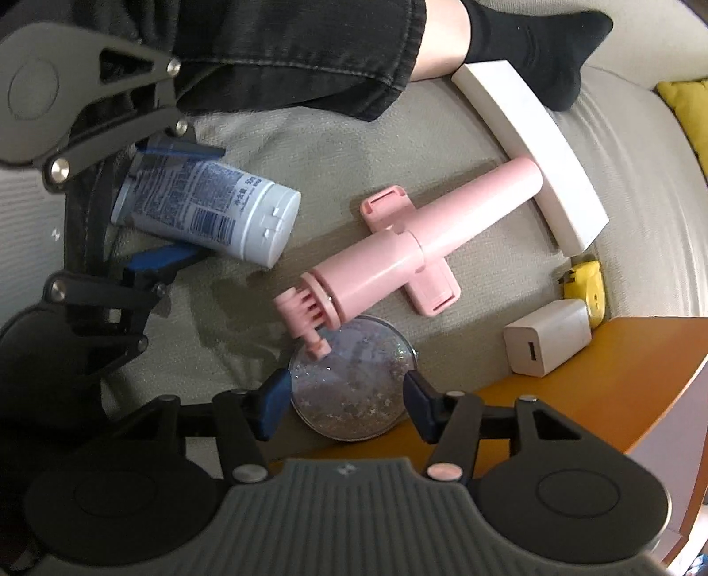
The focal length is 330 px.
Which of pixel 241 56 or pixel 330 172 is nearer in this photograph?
pixel 241 56

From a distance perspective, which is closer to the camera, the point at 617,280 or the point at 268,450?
the point at 268,450

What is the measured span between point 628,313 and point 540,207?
0.445ft

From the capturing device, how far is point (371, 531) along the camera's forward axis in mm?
43

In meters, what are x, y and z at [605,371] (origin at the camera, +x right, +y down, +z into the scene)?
(0.131, 0.038, 0.132)

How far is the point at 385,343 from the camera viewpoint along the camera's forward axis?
172 mm

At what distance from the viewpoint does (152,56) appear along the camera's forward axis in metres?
0.083

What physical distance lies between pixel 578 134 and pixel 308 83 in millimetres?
249

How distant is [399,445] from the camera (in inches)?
5.55

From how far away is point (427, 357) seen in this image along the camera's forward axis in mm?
185

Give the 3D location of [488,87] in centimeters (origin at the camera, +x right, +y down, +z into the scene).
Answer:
(9.3, -14.7, 18.0)

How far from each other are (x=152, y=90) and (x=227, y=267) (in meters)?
0.100

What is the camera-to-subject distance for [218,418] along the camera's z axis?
0.076 meters

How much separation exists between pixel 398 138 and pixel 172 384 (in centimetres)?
19.9

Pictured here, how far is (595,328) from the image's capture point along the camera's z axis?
20.2 cm

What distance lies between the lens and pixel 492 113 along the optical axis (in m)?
0.187

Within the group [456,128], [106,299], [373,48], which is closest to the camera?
[106,299]

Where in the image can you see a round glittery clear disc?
(354, 380)
